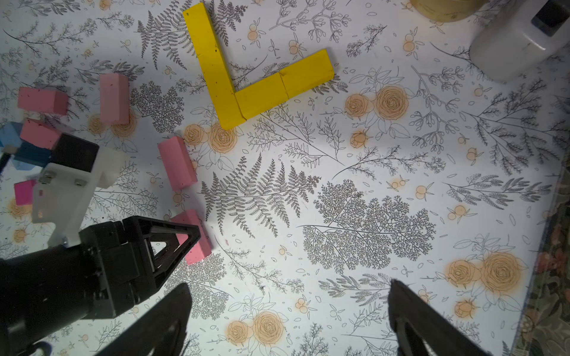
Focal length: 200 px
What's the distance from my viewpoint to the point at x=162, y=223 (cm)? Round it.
20
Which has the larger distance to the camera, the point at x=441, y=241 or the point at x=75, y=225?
point at x=441, y=241
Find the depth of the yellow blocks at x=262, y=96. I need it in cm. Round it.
25
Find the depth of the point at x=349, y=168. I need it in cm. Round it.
25
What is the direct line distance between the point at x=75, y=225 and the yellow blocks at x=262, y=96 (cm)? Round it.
21
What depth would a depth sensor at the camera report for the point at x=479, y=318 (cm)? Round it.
23
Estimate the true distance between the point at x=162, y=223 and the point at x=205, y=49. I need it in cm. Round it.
20
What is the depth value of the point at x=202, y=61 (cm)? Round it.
26
